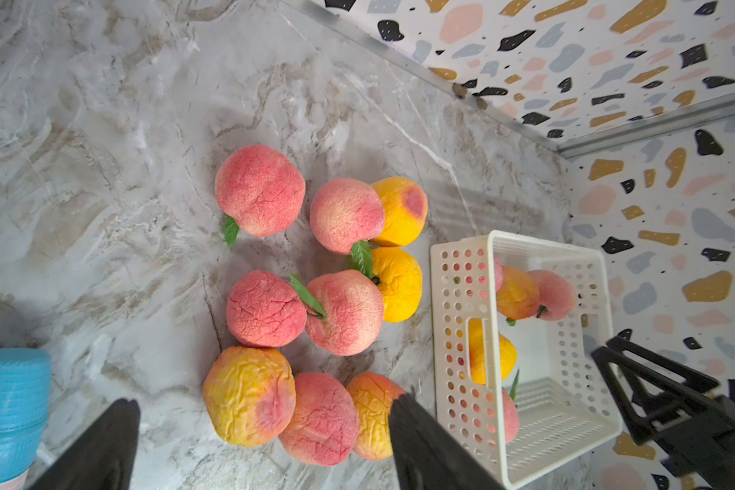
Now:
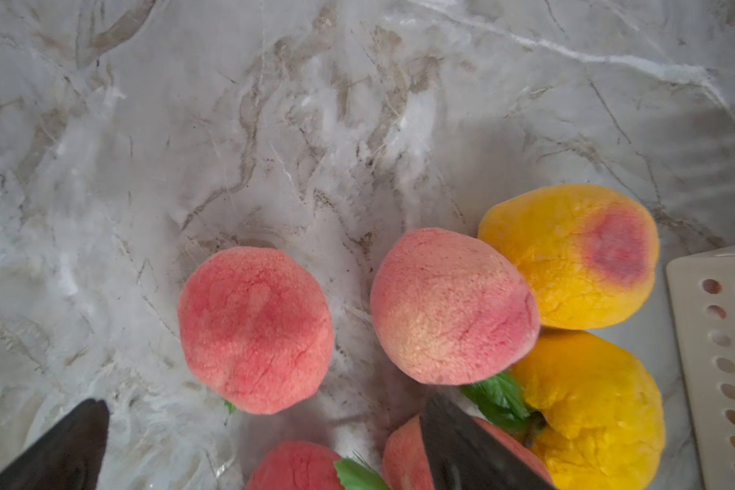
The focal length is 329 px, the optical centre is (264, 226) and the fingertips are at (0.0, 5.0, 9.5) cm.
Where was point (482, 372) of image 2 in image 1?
[362, 230]
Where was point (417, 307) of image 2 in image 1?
[340, 198]
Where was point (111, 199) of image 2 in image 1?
[178, 102]
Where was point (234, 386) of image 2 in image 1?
[249, 214]
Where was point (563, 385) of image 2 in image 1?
[388, 259]
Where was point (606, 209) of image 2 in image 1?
[412, 186]
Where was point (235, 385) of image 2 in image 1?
[250, 213]
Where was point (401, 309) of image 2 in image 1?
[331, 200]
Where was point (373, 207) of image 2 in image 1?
[314, 168]
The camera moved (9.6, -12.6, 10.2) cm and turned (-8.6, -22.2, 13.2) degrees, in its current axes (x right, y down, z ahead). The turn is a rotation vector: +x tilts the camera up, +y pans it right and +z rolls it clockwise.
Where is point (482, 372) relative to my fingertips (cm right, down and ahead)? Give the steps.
Match in image 1: (362, 230)
Lens distortion: small
Corrected for the turn = (362, 230) rotated by (8.6, 22.2, -13.2) degrees = (522, 130)
Parallax in y = 130 − 372 = -242 px
Pixels from centre = 130 − 226 = -96 px
Depth = (focal length × move down − pixels from centre × move ahead) / parallax = (329 × (-12.6) − (-96) × 10.2) / (-242) = (-4145.4 − (-979.2)) / (-242) = -3166.2 / (-242) = 13.1 cm
Right of the camera ≈ 8.7 cm
Down from the camera ≈ 5.4 cm
Offset = (right, down, depth) − fingertips = (8.7, 5.4, 13.1) − (0.0, 5.0, 9.5) = (8.7, 0.4, 3.6) cm
Between the fingers? no
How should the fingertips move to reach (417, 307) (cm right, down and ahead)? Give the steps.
Match in image 1: (340, 198)
Lens distortion: small
Corrected for the turn = (340, 198) rotated by (8.6, 22.2, -13.2) degrees = (483, 99)
Parallax in y = 99 − 307 = -208 px
Pixels from centre = 99 − 226 = -127 px
Depth = (focal length × move down − pixels from centre × move ahead) / parallax = (329 × (-12.6) − (-127) × 10.2) / (-208) = (-4145.4 − (-1295.4)) / (-208) = -2850 / (-208) = 13.7 cm
Right of the camera ≈ 6.4 cm
Down from the camera ≈ 3.1 cm
Offset = (right, down, depth) − fingertips = (6.4, 3.1, 13.7) − (0.0, 5.0, 9.5) = (6.4, -1.9, 4.2) cm
Between the fingers? no
